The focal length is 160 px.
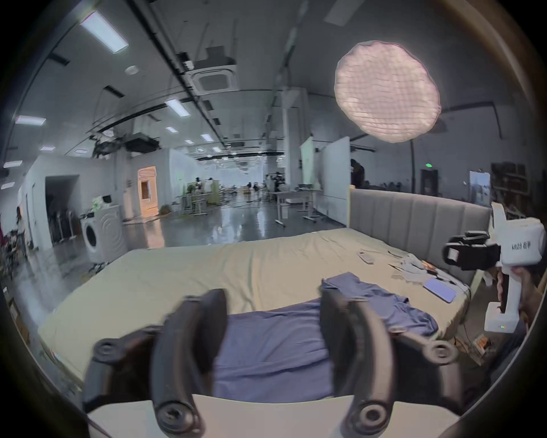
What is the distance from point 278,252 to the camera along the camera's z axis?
38.81 inches

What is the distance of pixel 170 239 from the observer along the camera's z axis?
298.4cm

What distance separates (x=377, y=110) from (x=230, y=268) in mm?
1532

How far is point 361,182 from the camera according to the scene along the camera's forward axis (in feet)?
13.219

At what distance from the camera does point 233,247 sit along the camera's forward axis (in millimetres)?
1102

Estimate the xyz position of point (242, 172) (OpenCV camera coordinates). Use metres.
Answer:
(-1.435, -2.178, 7.182)

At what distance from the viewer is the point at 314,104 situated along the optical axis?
19.499 feet

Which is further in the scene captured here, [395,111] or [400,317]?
[395,111]

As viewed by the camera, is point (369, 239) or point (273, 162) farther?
point (273, 162)

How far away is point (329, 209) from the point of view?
149.92 inches

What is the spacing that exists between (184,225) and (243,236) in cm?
226.8

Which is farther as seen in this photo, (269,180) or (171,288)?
(269,180)

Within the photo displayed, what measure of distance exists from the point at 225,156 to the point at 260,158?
62.72 inches

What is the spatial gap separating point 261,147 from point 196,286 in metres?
7.606

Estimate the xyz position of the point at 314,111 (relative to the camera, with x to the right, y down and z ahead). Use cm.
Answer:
(179.1, -481.3, 604.0)

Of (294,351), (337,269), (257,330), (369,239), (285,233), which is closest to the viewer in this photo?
(294,351)

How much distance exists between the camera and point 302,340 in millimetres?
368

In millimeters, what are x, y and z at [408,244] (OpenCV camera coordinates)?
(799, 147, 740)

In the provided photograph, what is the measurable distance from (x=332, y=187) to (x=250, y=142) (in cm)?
526.4

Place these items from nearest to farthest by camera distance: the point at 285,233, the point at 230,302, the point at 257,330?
the point at 257,330
the point at 230,302
the point at 285,233

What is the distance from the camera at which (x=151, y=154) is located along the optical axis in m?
5.444

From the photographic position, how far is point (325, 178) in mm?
3840

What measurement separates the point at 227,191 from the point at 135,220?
4.144 meters
